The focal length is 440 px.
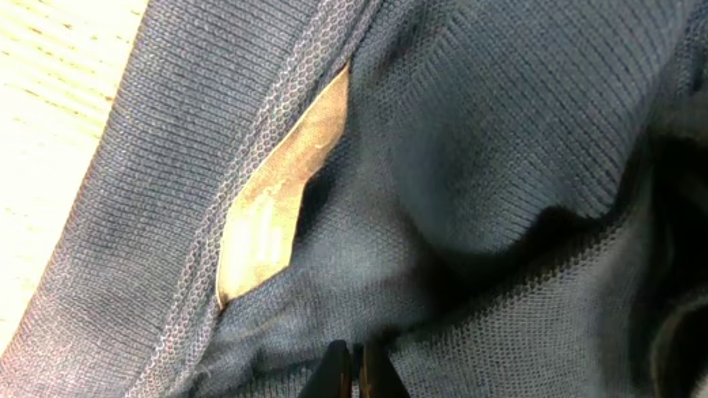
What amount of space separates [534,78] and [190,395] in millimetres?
96

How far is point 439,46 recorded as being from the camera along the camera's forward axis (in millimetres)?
78

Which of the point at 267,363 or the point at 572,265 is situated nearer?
the point at 572,265

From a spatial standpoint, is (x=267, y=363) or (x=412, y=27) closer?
(x=412, y=27)

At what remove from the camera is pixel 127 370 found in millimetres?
90

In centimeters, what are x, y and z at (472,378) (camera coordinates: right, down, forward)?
(2.5, 3.8, 9.3)

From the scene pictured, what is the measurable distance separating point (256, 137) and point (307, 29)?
21mm

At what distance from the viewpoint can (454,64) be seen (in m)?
0.08

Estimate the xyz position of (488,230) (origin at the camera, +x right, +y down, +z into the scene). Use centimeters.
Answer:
(2.5, 0.6, 8.3)

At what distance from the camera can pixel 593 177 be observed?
74 millimetres

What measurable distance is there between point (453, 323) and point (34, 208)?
0.297 feet

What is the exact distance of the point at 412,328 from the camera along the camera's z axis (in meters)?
0.10

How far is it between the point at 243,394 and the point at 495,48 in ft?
0.29

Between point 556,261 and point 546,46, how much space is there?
0.124ft

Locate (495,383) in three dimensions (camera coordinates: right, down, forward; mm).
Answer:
(30, 40, 93)

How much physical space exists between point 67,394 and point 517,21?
0.372ft

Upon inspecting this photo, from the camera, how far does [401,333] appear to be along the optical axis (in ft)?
0.33

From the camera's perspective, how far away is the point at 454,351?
9.1cm

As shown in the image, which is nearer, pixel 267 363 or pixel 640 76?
pixel 640 76

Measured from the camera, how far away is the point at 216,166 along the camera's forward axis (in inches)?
3.24

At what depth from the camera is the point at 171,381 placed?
0.305ft
